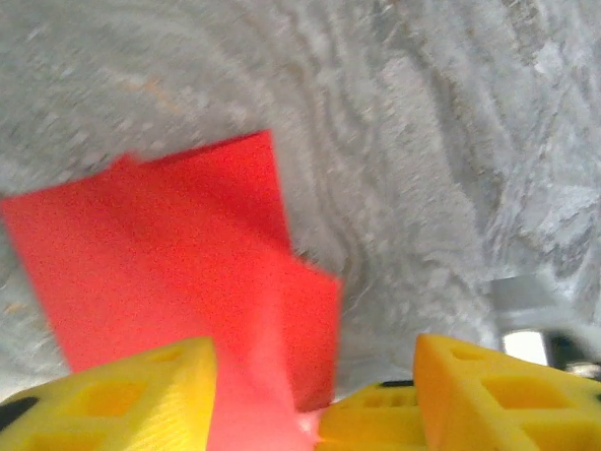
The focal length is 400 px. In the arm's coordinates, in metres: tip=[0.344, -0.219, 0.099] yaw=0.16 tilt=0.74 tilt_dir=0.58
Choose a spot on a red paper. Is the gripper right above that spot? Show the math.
Red paper: at (182, 258)
Spot straight below the gripper: (180, 271)
Offset right in the picture: about 0.002 m
Offset up in the picture: about 0.005 m
Picture right, in the arm's axes = (cos(yaw), sin(yaw)) = (cos(0.16), sin(0.16)) = (0.987, 0.159)
Picture up, in the arm's axes = (-sin(yaw), cos(yaw)) = (-0.159, 0.987)
Move = offset right * picture right + offset up * picture up = 0.002 * (0.987, 0.159) + 0.005 * (-0.159, 0.987) = (0.001, 0.005) m
New position = tip + move = (0.344, -0.219) + (0.001, 0.005) = (0.345, -0.214) m
Distance to move = sqrt(0.001^2 + 0.005^2) = 0.005 m
Lined up (within 0.02 m)? 0.005 < 0.02, so yes
